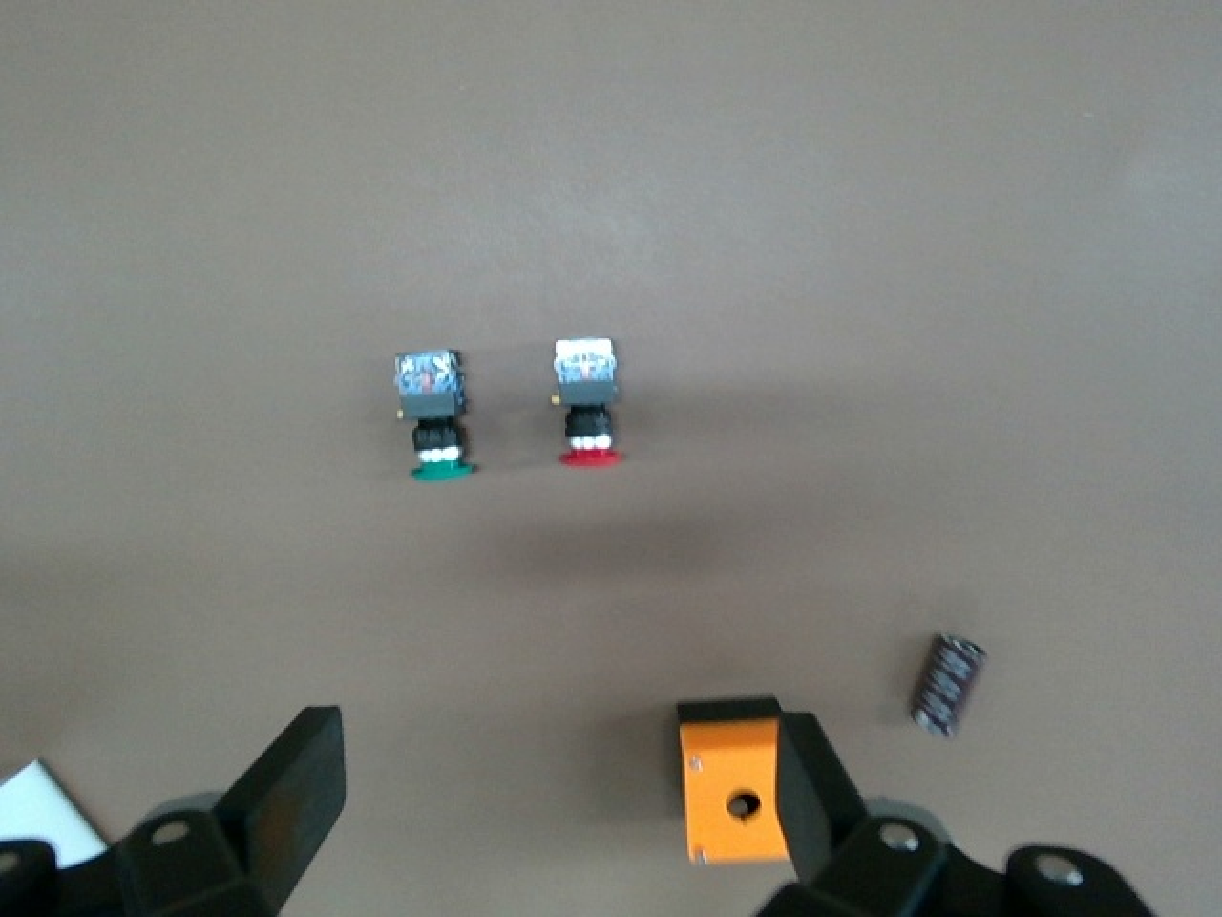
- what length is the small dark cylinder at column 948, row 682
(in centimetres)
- approx. 6.6 cm
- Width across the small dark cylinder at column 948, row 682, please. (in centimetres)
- approx. 3.4 cm
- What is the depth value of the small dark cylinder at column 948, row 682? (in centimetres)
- approx. 48.8 cm
